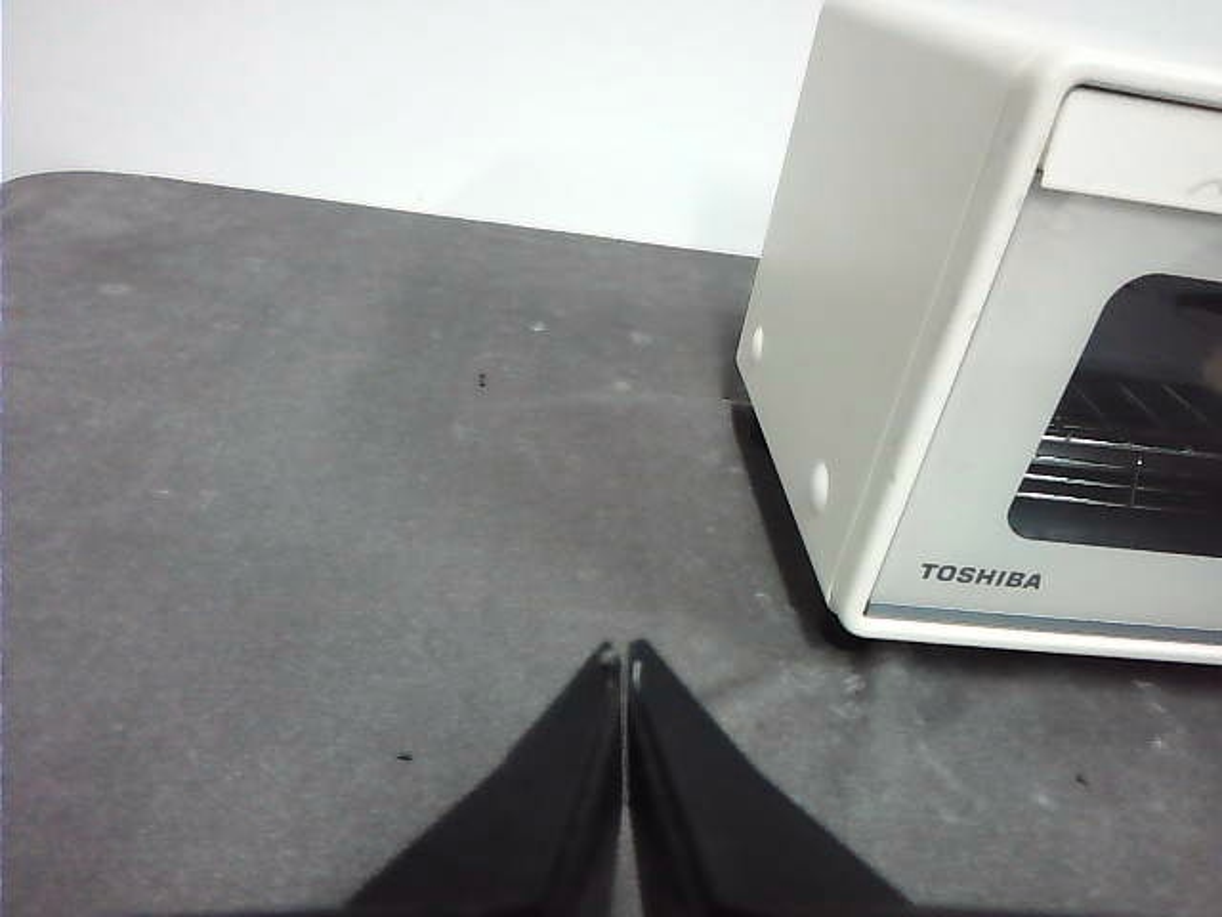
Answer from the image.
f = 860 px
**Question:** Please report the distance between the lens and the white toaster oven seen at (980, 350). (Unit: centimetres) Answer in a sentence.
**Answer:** The white toaster oven seen at (980, 350) lies at roughly 23.7 centimeters from the camera.

